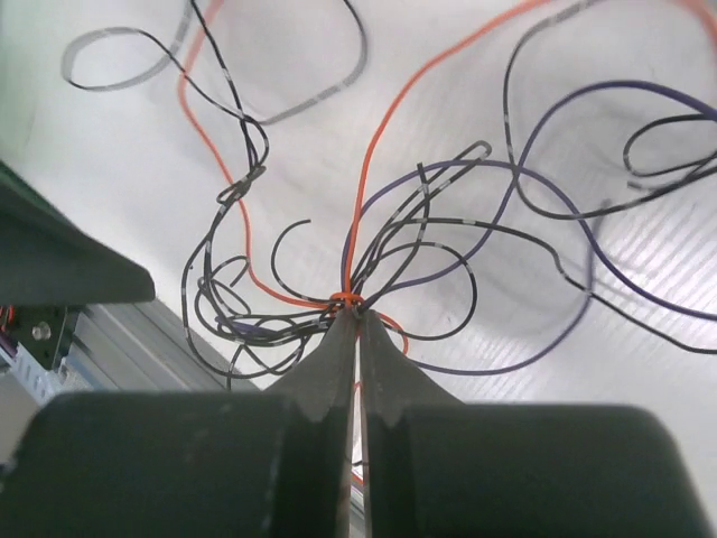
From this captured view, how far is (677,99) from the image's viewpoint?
0.516 feet

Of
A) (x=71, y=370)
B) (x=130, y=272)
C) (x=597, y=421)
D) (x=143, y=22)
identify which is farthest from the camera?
(x=71, y=370)

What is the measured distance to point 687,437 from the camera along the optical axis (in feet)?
0.558

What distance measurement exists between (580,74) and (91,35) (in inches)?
11.42

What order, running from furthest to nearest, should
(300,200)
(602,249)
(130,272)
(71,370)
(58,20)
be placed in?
(71,370)
(58,20)
(300,200)
(602,249)
(130,272)

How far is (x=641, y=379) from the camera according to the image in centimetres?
17.4

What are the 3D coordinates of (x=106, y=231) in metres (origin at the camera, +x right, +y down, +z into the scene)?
(-0.174, -0.030, 0.299)

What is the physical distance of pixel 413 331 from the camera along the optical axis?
21.3 cm

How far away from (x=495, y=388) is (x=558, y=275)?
0.059m

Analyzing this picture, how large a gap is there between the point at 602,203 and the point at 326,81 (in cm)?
13.7

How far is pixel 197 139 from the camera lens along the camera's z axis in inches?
9.93

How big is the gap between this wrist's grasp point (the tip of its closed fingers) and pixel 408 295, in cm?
6.7

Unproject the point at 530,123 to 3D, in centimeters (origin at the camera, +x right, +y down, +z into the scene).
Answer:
(7.0, -6.2, 17.8)

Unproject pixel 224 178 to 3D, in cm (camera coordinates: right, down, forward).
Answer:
(-7.7, -5.5, 24.8)

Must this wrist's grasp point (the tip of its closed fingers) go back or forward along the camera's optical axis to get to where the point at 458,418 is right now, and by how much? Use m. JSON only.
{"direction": "back", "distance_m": 0.117}

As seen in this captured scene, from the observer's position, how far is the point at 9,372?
37.9cm

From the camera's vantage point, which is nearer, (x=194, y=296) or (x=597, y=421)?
(x=597, y=421)

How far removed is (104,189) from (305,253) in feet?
0.533

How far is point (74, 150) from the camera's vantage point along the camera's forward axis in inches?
11.84

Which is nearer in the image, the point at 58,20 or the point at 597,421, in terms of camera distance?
the point at 597,421

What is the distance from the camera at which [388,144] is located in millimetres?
205

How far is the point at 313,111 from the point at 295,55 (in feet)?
0.098

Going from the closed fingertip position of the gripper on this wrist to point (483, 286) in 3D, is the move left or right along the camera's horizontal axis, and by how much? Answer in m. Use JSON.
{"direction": "right", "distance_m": 0.057}

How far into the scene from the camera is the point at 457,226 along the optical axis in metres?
0.197

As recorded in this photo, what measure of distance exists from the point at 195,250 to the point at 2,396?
0.282 metres

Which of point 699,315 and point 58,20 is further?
point 58,20

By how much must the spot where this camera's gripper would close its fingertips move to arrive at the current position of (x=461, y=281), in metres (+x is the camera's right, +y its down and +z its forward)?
(0.048, -0.014, 0.050)
